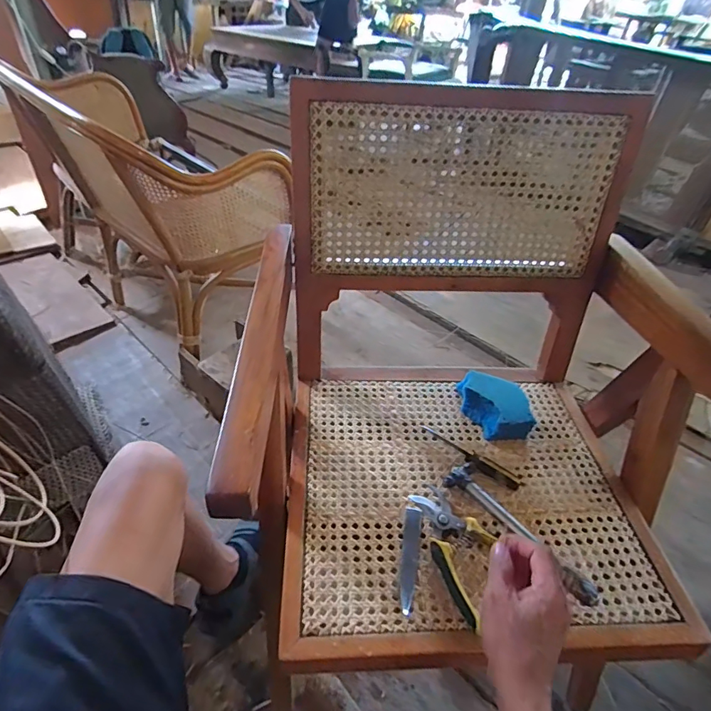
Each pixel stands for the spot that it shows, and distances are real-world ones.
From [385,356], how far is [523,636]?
1.177 meters

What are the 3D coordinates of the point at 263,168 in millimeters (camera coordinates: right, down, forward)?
(-239, -483, 1184)

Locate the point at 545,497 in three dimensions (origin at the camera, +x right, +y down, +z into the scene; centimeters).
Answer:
(27.9, 20.8, 67.2)

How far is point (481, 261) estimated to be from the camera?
0.743 m

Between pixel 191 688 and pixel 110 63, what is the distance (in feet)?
8.260

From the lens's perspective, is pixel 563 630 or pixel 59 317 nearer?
pixel 563 630

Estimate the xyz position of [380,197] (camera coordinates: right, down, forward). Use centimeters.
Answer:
(3.8, -23.6, 68.4)

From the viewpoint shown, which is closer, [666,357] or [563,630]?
[563,630]

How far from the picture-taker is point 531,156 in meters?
0.666

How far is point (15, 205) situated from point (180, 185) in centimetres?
181.3

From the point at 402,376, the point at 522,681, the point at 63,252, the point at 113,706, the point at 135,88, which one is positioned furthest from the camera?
the point at 135,88

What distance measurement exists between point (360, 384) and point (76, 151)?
122.8 centimetres

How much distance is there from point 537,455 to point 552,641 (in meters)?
0.378

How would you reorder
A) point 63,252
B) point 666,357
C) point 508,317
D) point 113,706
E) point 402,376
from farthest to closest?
1. point 63,252
2. point 508,317
3. point 402,376
4. point 666,357
5. point 113,706

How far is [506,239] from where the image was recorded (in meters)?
0.727

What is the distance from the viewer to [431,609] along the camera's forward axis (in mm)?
550

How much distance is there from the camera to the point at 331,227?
0.701 m

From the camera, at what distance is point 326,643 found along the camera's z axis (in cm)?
51.9

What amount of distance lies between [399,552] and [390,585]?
4.4 centimetres

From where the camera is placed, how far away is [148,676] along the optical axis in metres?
0.484

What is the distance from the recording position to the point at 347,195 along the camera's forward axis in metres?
0.680

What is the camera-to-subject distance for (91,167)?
4.668 feet
